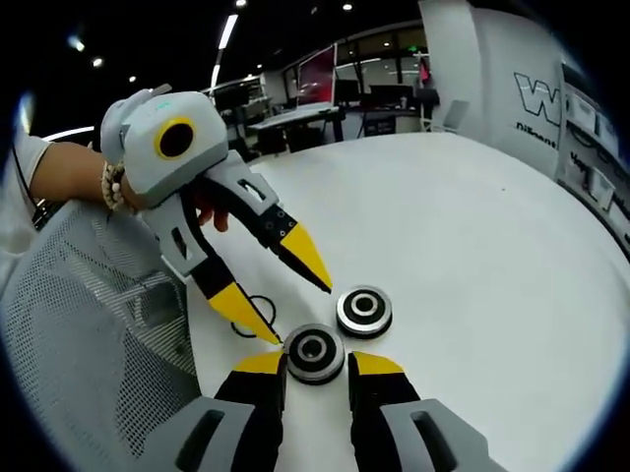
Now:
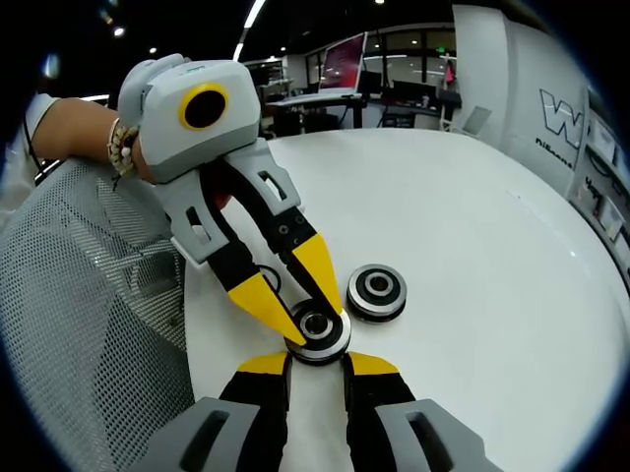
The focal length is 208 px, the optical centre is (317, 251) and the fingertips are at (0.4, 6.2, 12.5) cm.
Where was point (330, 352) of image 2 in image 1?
[327, 371]
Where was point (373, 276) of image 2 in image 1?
[359, 298]
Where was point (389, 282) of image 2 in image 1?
[374, 302]
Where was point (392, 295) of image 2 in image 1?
[377, 313]
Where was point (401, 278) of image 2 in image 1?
[385, 296]
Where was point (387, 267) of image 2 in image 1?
[371, 287]
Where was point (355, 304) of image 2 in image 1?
[345, 326]
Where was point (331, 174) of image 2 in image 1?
[314, 195]
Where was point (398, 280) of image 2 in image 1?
[382, 298]
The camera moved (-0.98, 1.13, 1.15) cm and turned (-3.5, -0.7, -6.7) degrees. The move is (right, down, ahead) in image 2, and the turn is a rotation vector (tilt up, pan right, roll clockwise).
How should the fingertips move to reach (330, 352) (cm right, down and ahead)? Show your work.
Same point in image 1: (327, 371)
Lens distortion: too large to triangulate
Depth ≈ 10.8 cm
Right of the camera ≈ 0.7 cm
Down from the camera ≈ 5.7 cm
From the fingertips = (right, down, depth) - fingertips = (0.7, 5.7, 10.8) - (0.4, 6.2, 12.5) = (0.3, -0.5, -1.7) cm
If I closed now, would that point be between the fingertips? yes
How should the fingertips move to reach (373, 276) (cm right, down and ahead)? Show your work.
Same point in image 1: (359, 298)
Lens distortion: small
Corrected for the turn = (359, 298) rotated by (3.5, 0.7, 6.7) degrees = (356, 290)
Parallax in x = 356 - 373 = -17 px
Pixels from centre = 356 - 317 = 39 px
Depth = (focal length · move right - pixels from centre · move ahead) / parallax = (208 · (-0.98) - 39 · 1.15) / (-17) = (-203.84 - 44.85) / (-17) = -248.69 / (-17) = 14.6 cm
Right of the camera = (x - centre x) · depth / focal length = (373 - 317) · 14.6 / 208 = 3.9 cm
Down from the camera = (y - centre y) · depth / focal length = (276 - 251) · 14.6 / 208 = 1.8 cm
From the fingertips = (right, down, depth) - fingertips = (3.9, 1.8, 14.6) - (0.4, 6.2, 12.5) = (3.5, -4.4, 2.1) cm
If I closed now, would that point be between the fingertips? no
